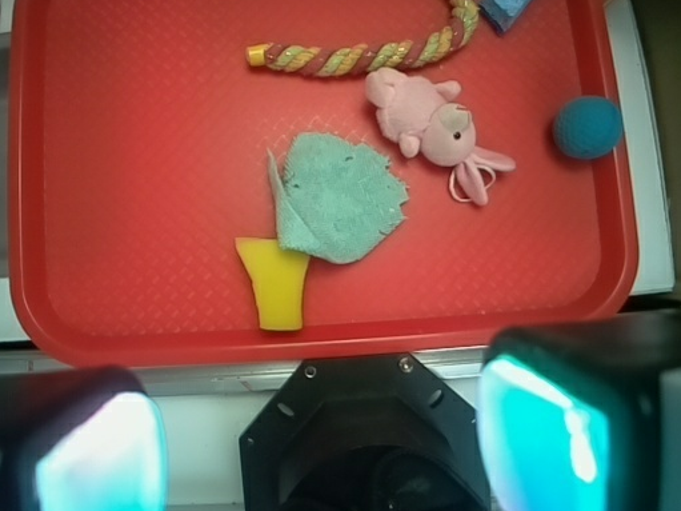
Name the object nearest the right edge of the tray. A blue textured ball.
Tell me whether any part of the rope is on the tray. Yes, the rope is on the tray.
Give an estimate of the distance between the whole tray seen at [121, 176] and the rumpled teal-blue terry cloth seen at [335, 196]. 14.1cm
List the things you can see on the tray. I can see a twisted rope, a pink plush bunny, a blue ball, a teal cloth, a yellow piece that looks like foam, and part of a blue item at the top edge.
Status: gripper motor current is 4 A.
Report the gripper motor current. 4 A.
